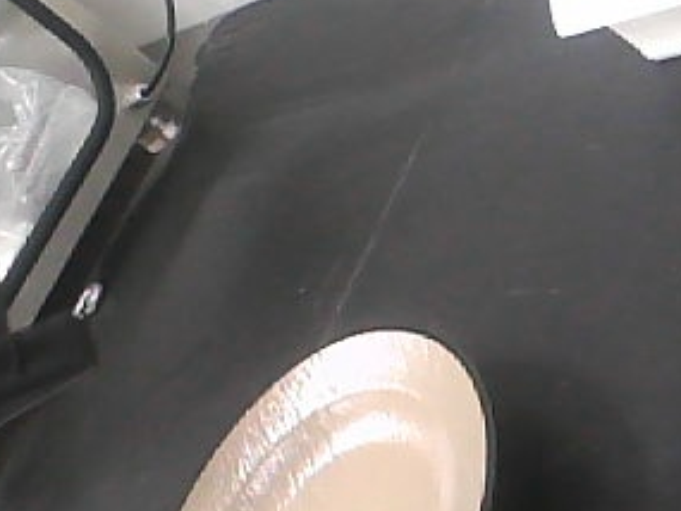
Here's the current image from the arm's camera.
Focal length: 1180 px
Query: I need to know which is nearer the camera, the spot at pixel (60, 232) or the spot at pixel (333, 431).
Result: The spot at pixel (333, 431).
Query: Find the depth of the spot at pixel (41, 199). Answer in centimetres.
Result: 99.2 cm.
Query: Tell me the distance between the camera and the spot at pixel (505, 249). Answer in centimetres.
Result: 61.9 cm.
Query: Depth check: is the spot at pixel (235, 247) in front of the spot at pixel (589, 333) from the camera's point of view?
Result: No.
Query: Would the spot at pixel (452, 156) be more than 100 cm from the camera in this shot?
Result: No.
Query: Estimate, in the real 3D scene, the distance from the spot at pixel (333, 431) to the spot at pixel (41, 199). Answer in centimetres.
Result: 50.4 cm.
